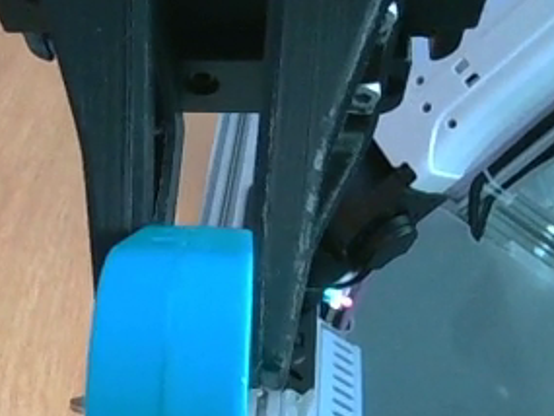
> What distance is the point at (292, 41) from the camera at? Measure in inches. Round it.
5
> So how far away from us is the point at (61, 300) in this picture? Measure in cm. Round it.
45
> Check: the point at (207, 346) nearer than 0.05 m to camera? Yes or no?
no
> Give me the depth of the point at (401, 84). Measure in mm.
178
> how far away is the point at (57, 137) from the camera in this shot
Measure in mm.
540
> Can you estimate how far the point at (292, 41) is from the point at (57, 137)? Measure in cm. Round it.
45
